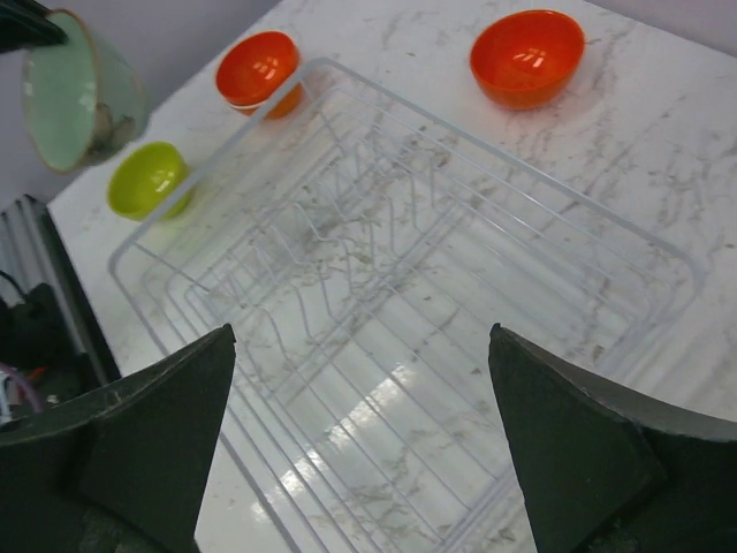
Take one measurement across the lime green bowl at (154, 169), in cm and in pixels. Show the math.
True size ≈ 11.2 cm
Opposite edges: (113, 211), (176, 148)
Apparent size = √((176 − 113)² + (211 − 148)²) = 89 px
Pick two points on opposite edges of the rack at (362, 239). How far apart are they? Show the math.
True size ≈ 41.5 cm
Opposite edges: (241, 468), (506, 154)
Apparent size = √((506 − 241)² + (468 − 154)²) = 411 px
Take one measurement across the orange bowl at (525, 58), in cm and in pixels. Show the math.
True size ≈ 11.1 cm
Opposite edges: (484, 90), (575, 21)
Apparent size = √((575 − 484)² + (90 − 21)²) = 114 px
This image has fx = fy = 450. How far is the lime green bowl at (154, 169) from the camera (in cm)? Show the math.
Depth = focal length × true size ÷ apparent size = 450 × 11.2 ÷ 89 = 56.6 cm
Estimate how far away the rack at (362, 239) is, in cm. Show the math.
Depth = focal length × true size ÷ apparent size = 450 × 41.5 ÷ 411 = 45.4 cm
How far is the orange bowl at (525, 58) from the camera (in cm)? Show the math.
Depth = focal length × true size ÷ apparent size = 450 × 11.1 ÷ 114 = 43.8 cm
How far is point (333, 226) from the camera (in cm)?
51.3
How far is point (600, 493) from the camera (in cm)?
8.1
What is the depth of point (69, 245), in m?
0.650
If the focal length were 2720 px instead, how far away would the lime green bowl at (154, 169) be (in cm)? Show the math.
Depth = focal length × true size ÷ apparent size = 2720 × 11.2 ÷ 89 = 342.3 cm
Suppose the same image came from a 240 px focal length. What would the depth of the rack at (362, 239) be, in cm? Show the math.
Depth = focal length × true size ÷ apparent size = 240 × 41.5 ÷ 411 = 24.2 cm
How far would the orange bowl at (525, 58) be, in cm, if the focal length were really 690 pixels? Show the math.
Depth = focal length × true size ÷ apparent size = 690 × 11.1 ÷ 114 = 67.2 cm
